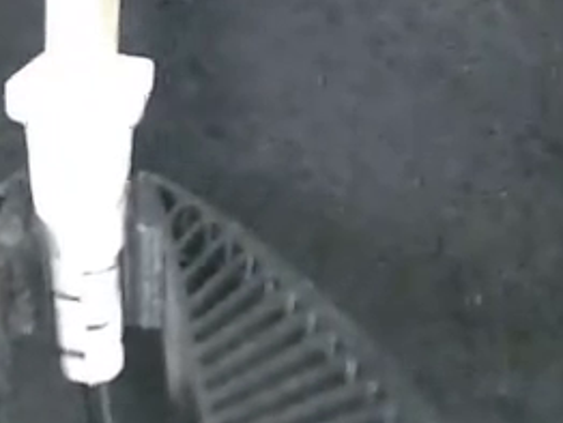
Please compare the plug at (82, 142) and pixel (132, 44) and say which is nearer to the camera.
The plug at (82, 142)
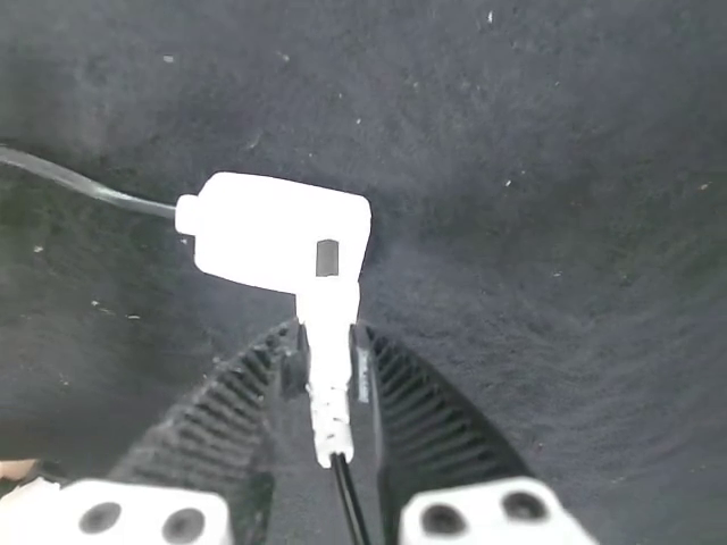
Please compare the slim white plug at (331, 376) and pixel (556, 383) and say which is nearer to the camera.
The slim white plug at (331, 376)
